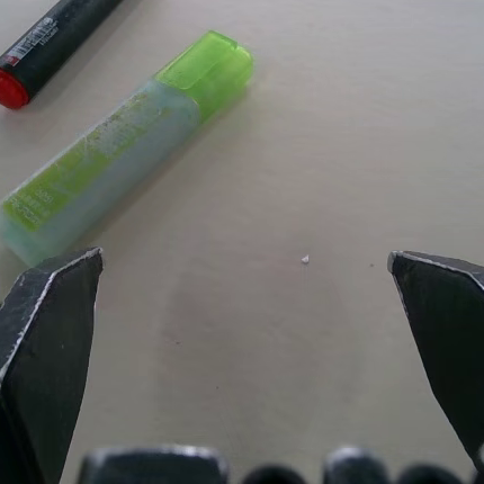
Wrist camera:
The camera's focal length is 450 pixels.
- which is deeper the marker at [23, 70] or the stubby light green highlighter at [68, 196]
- The more distant is the marker.
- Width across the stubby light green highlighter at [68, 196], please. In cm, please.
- That'd be about 2.3 centimetres.
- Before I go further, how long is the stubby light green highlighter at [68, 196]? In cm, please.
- That's around 10.9 centimetres.
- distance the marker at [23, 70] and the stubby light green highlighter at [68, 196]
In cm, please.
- Roughly 6.4 centimetres in a straight line.
